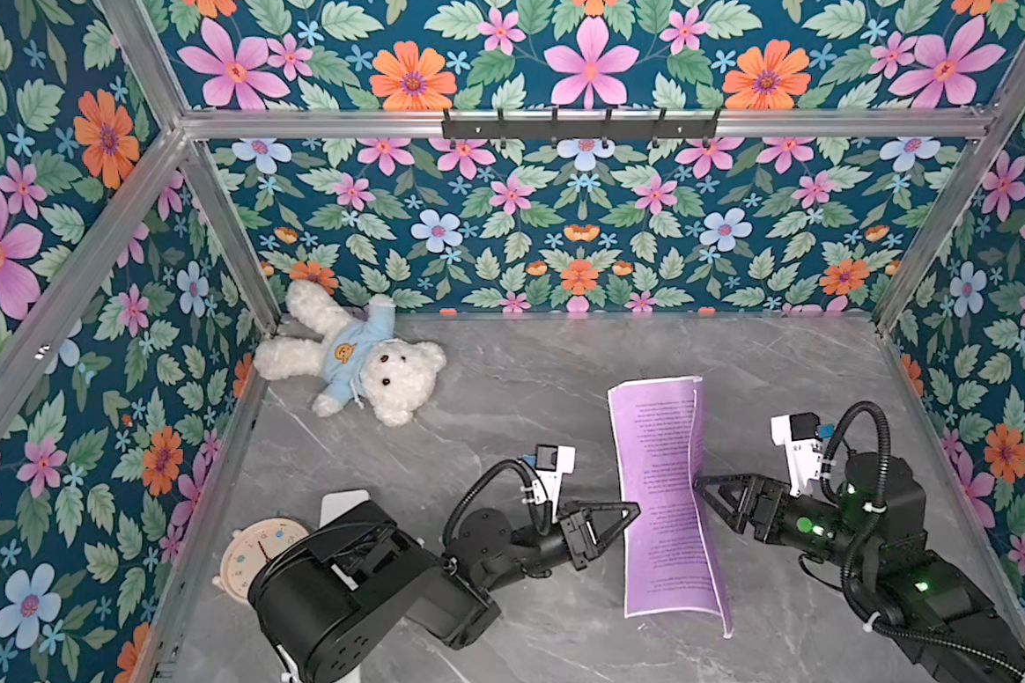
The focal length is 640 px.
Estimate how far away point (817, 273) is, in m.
1.19
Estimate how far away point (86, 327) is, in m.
0.81
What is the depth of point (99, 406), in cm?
81.9
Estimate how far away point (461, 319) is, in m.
1.24
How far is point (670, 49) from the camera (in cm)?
88.4
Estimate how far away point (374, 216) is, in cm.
109.4
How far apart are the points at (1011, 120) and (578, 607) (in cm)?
92.9
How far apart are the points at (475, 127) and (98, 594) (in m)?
0.80
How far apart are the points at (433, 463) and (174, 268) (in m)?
0.49
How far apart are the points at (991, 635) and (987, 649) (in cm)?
1.7
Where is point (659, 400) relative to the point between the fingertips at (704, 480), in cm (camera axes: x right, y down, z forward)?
-4.3, -9.2, 6.0
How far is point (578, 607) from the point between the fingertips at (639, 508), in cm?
20.0
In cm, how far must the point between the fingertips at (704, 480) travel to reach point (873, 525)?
21.3
